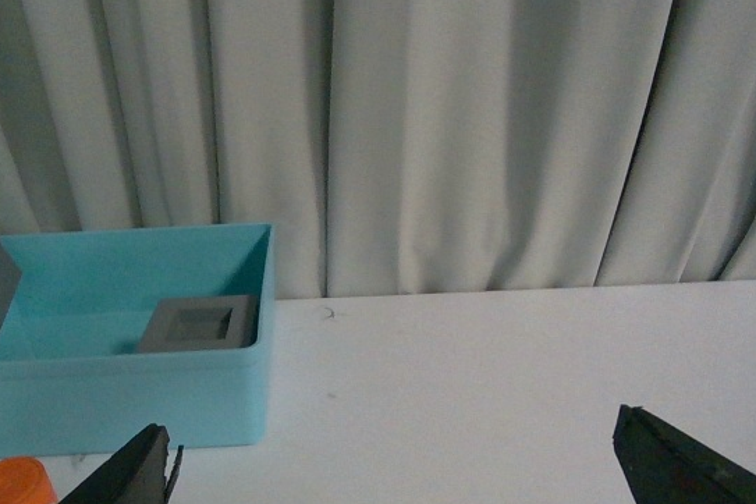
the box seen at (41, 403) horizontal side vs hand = left
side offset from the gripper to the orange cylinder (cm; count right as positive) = -18.9
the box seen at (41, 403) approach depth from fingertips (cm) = 24.3
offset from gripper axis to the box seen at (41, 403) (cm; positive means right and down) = -22.1, 20.0
